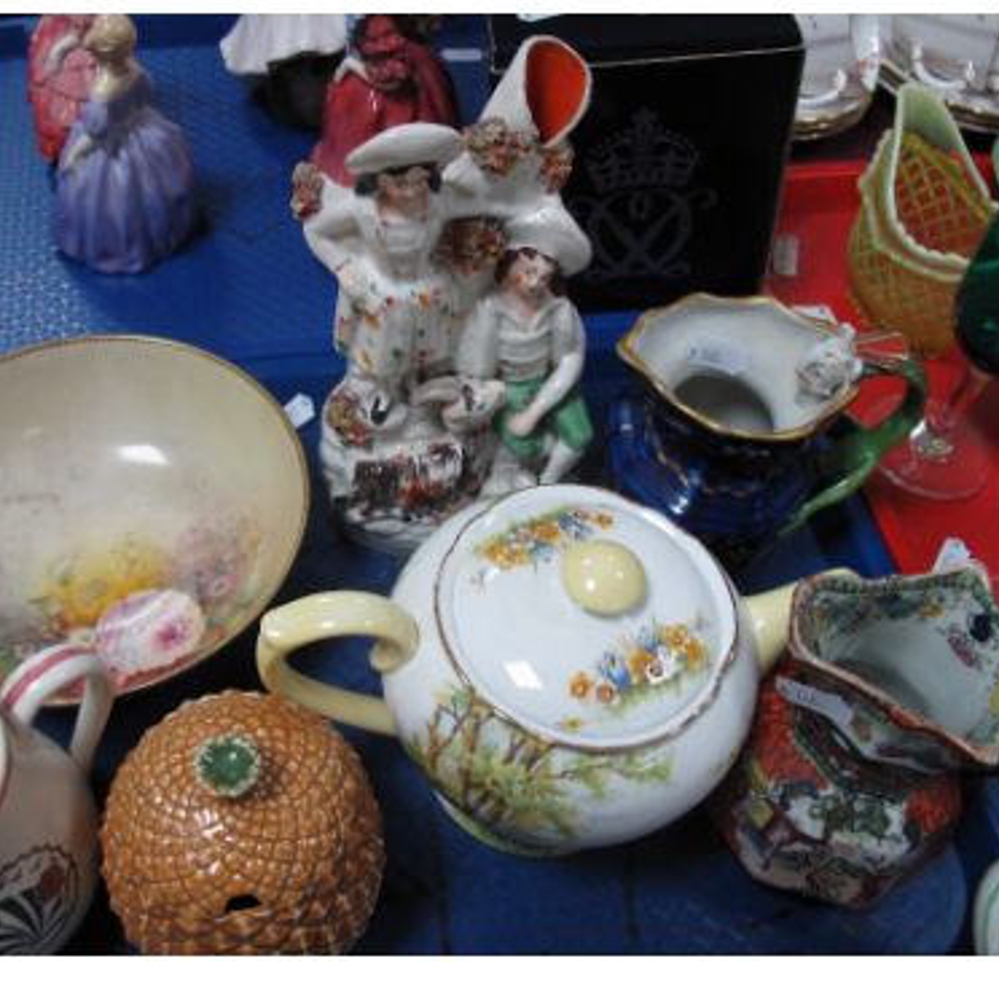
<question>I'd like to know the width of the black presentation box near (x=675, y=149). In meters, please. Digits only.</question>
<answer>0.143</answer>
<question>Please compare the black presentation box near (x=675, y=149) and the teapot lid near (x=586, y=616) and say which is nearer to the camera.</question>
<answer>teapot lid</answer>
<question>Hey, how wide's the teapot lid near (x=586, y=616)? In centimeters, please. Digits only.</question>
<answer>10.8</answer>
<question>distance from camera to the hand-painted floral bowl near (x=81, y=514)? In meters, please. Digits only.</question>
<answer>0.824</answer>
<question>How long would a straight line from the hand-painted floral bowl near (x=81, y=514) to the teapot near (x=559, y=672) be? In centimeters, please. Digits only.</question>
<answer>29.3</answer>
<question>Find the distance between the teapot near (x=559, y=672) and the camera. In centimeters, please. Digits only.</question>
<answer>63.0</answer>
